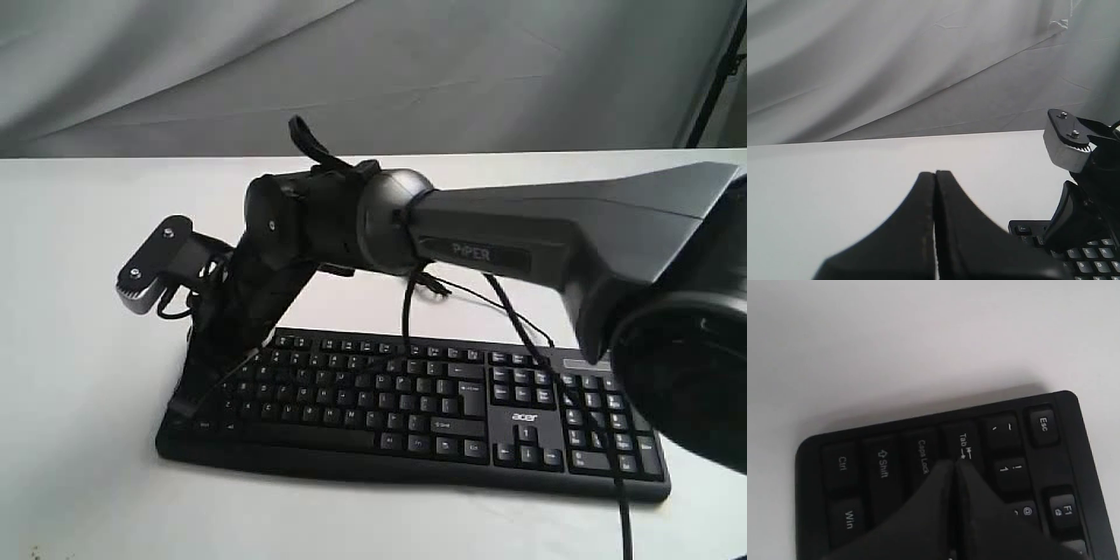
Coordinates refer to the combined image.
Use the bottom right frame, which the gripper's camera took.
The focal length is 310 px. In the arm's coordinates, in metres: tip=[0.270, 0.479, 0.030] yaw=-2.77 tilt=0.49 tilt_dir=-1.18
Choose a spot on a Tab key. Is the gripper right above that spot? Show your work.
Tab key: pixel (964, 442)
Going straight down, the gripper lands at: (952, 485)
Error right in the picture ≈ 0.005 m
Error up in the picture ≈ 0.022 m
Picture right, in the arm's axes = (cos(yaw), sin(yaw)) = (cos(-2.77), sin(-2.77)) = (-0.932, -0.363)
Picture up, in the arm's axes = (-sin(yaw), cos(yaw)) = (0.363, -0.932)
Move = error right * picture right + error up * picture up = 0.005 * (-0.932, -0.363) + 0.022 * (0.363, -0.932) = (0.003, -0.022) m
New position = tip + move = (0.270, 0.479) + (0.003, -0.022) = (0.273, 0.457) m
Length of the move = sqrt(0.003^2 + (-0.022)^2) = 0.022 m
Lined up (within 0.02 m)? 0.022 >= 0.02, so no
